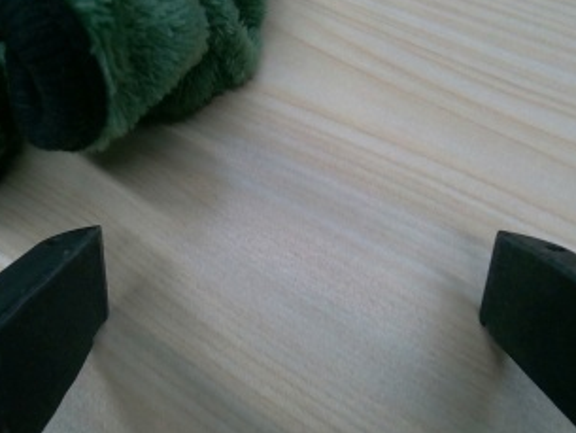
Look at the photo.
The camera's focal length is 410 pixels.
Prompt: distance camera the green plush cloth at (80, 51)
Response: about 7.4 cm

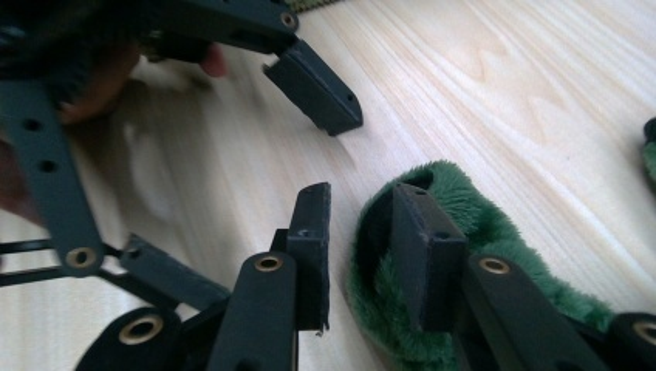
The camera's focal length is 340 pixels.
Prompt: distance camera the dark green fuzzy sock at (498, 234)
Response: about 9.7 cm

